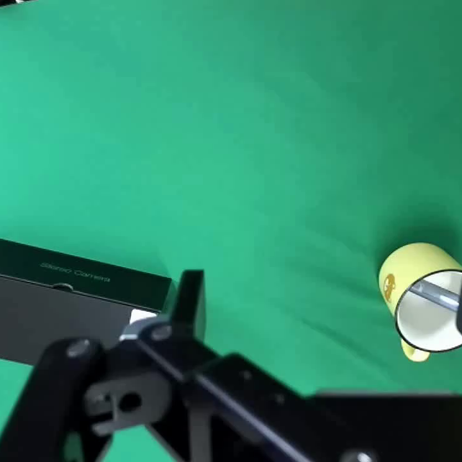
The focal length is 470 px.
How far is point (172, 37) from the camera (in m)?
0.453
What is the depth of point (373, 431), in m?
0.082
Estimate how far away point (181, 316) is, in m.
0.126
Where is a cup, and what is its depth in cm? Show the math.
Location: (419, 267)
Edges: (408, 244), (448, 349)
Apparent size = sqrt((448 - 408)**2 + (349 - 244)**2) = 112 px
True size ~ 11.6 cm
Depth = focal length * true size / apparent size = 470 * 11.6 / 112 = 48.7 cm
